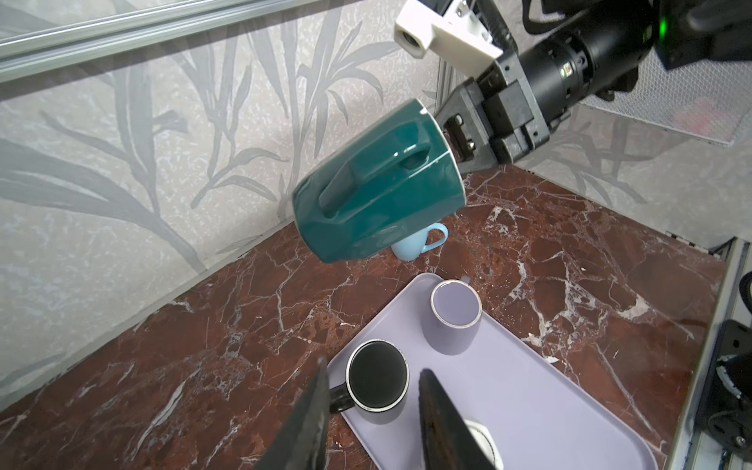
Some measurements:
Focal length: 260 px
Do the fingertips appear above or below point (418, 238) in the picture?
Below.

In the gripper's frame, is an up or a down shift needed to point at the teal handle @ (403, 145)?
Up.

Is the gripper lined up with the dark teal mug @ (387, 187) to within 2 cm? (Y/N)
N.

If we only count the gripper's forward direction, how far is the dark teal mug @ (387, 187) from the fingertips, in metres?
0.089 m.

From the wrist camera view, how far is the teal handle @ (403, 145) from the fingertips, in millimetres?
103 mm.

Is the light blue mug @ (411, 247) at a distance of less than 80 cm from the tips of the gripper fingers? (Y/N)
Y.

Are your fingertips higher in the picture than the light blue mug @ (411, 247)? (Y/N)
N.

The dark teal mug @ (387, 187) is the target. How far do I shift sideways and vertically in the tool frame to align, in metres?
0.008 m to the right / 0.041 m up.

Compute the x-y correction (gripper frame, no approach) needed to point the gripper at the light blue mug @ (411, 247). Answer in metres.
0.071 m to the right / 0.163 m down.

